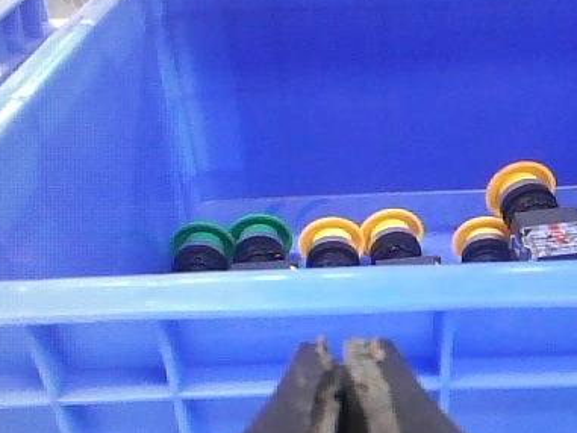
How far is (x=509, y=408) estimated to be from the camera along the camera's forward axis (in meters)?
0.185

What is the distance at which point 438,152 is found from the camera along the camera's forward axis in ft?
1.551

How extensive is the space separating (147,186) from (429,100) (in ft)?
0.581

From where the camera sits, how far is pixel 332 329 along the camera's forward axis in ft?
0.563

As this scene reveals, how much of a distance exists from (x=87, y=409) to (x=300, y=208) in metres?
0.314

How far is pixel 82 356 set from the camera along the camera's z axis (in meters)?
0.181

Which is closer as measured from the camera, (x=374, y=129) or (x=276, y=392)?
(x=276, y=392)

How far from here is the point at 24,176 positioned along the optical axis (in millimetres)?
262

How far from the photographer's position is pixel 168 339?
0.569 feet

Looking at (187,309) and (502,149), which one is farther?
(502,149)

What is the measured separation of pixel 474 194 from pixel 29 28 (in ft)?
0.929

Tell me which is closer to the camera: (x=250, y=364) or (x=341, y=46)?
(x=250, y=364)

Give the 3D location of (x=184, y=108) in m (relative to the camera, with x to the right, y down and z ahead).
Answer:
(-0.063, -0.066, 0.461)

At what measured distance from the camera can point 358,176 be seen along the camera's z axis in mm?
488

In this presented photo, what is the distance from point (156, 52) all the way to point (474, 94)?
18.9 cm

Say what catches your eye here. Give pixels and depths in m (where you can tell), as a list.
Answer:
- crate (6, 273)
- yellow buttons (392, 232): 0.414 m

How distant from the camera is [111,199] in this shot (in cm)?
34.6

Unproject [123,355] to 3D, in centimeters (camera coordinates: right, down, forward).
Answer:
(-3.9, 3.3, 18.0)
